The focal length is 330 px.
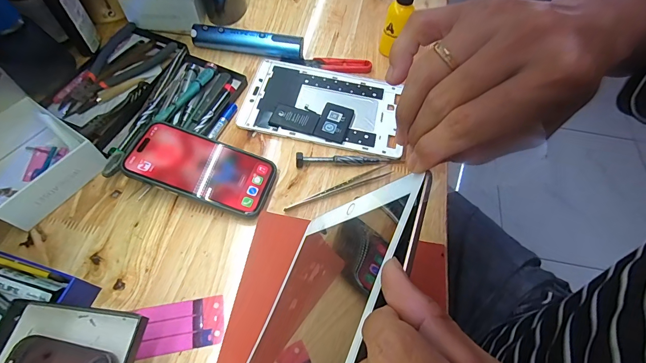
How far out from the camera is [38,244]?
0.325m

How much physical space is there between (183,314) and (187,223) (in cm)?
9.0

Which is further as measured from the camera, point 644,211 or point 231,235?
point 644,211

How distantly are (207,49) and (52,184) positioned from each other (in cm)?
25.8

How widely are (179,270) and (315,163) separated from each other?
183 millimetres

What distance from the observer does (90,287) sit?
0.306 metres

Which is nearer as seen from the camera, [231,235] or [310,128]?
[231,235]

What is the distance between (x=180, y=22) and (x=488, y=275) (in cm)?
59.3

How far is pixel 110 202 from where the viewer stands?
0.352 m

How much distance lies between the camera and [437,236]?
348mm

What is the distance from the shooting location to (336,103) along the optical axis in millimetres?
430

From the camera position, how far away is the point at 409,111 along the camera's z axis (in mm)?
198

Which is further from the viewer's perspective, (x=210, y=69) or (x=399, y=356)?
(x=210, y=69)

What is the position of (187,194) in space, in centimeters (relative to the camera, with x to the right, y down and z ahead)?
(-13.8, 1.3, 33.7)

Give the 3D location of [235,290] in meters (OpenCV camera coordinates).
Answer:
(-0.084, 0.104, 0.315)

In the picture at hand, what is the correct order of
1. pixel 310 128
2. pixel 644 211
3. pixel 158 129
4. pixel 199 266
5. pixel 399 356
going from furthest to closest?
pixel 644 211 > pixel 310 128 > pixel 158 129 > pixel 199 266 > pixel 399 356

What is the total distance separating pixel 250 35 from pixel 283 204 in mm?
246

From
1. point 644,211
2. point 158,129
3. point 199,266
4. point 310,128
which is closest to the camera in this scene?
point 199,266

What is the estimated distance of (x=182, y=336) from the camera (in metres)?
0.295

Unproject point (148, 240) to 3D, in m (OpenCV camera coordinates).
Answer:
(-0.177, 0.060, 0.335)

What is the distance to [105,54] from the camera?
44.6 centimetres

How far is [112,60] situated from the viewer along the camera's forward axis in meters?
0.447

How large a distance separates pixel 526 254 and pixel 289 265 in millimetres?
426
